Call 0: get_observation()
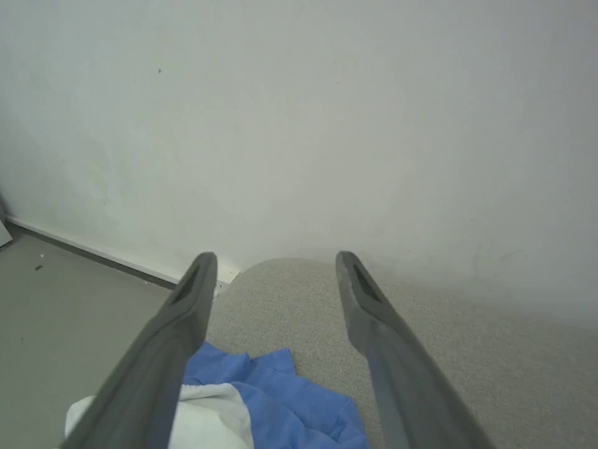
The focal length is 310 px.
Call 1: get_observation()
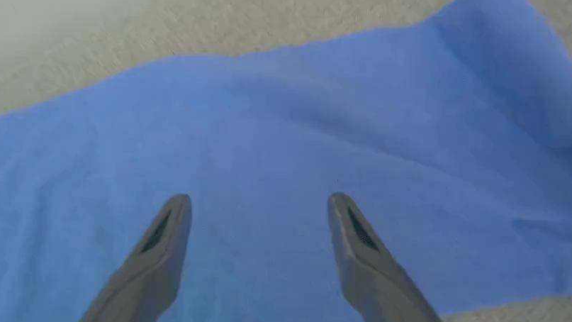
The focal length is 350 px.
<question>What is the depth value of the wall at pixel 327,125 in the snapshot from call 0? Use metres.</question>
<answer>0.435m</answer>
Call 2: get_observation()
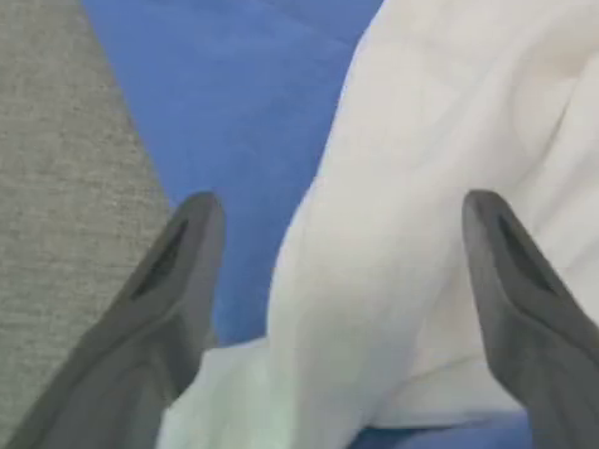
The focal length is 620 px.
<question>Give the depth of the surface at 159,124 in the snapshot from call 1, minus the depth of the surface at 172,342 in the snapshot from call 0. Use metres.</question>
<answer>0.087m</answer>
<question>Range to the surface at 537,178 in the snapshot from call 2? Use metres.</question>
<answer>0.172m</answer>
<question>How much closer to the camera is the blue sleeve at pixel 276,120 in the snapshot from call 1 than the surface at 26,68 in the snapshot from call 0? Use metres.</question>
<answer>0.496m</answer>
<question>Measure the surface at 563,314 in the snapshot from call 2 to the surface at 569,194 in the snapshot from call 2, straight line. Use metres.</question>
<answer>0.107m</answer>
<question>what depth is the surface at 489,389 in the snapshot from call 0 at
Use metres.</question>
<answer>0.277m</answer>
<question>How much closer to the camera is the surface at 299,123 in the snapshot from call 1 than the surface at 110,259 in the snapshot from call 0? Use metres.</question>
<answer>0.852m</answer>
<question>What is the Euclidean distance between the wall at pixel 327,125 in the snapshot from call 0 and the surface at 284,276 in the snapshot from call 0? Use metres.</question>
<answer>0.223m</answer>
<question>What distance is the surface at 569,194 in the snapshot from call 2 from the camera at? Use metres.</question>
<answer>0.173m</answer>
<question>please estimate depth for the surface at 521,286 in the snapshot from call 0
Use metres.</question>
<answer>0.444m</answer>
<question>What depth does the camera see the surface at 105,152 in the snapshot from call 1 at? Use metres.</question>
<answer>0.152m</answer>
